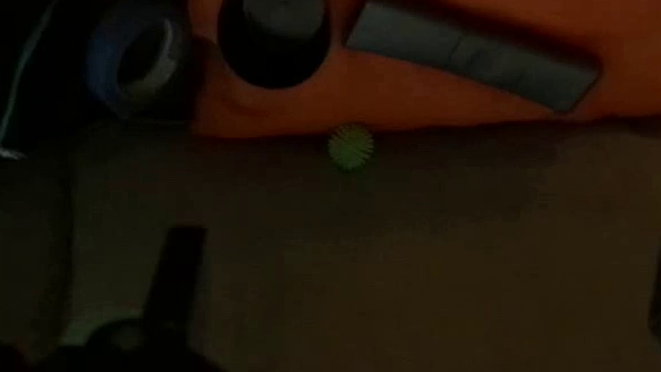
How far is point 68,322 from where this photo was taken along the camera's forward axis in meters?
0.680

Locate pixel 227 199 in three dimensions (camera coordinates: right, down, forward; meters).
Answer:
(-0.087, 0.011, 0.694)

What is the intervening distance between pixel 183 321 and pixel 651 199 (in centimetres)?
62.0

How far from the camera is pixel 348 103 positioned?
2.217 feet

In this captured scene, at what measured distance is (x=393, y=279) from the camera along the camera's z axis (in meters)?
0.648

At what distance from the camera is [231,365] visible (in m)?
0.614

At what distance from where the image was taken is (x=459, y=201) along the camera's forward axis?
0.686 metres

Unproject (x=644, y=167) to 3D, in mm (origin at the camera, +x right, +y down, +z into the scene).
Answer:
(255, -16, 698)

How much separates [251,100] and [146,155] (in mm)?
119

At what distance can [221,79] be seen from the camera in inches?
27.17

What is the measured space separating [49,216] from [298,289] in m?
0.244

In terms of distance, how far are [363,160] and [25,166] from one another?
1.004 ft

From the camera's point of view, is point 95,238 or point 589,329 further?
point 95,238

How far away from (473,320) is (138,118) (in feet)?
1.168

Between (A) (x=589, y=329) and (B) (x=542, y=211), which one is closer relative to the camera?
(A) (x=589, y=329)

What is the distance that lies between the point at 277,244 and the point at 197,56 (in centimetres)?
19.3

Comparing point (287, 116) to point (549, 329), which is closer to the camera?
point (549, 329)

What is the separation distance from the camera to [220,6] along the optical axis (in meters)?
0.612

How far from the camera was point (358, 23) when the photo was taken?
584 mm

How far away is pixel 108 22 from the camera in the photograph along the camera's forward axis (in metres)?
0.672

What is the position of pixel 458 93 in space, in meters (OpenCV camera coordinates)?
(0.100, -0.073, 0.666)
